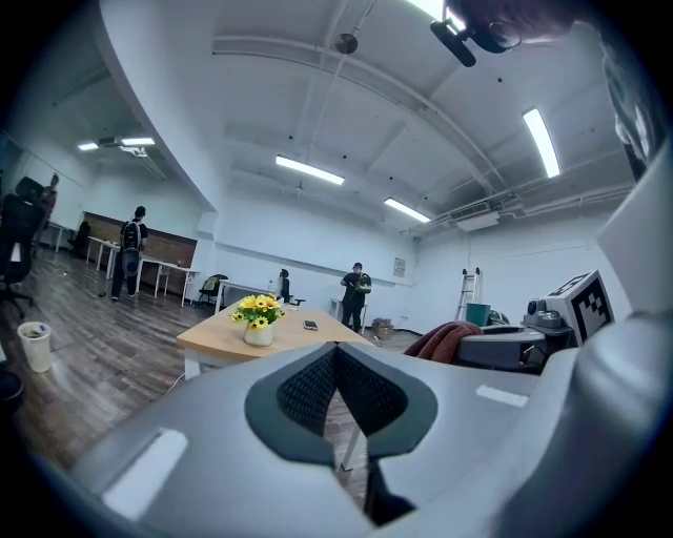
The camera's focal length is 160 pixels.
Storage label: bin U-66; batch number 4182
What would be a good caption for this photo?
A gripper's wide-angle view of a white-walled workspace with a wooden table and a few people in the background.
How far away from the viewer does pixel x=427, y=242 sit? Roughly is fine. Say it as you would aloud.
Four hundred forty-five centimetres
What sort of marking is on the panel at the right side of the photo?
It has a blocky black-and-white pattern, like a square marker code.
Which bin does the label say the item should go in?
Bin U-66
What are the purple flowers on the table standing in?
The flowers are yellow rather than purple, and they are in a small whitish pot.
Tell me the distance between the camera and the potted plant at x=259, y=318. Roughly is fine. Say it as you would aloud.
Forty-six centimetres
